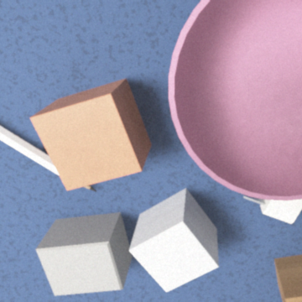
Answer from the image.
Determine the lateral and vertical displacement of the end effector required to align it with the bowl seen at (295,91) in the gripper's own frame. Answer in cm.

right: 7.4 cm; up: 1.1 cm

remaining gripper advance to the bowl seen at (295,91)? Answer in cm.

roughly 14.7 cm

From this vantage point, how far off is the plug seen at (280,208)? Answer in cm.

roughly 23.4 cm

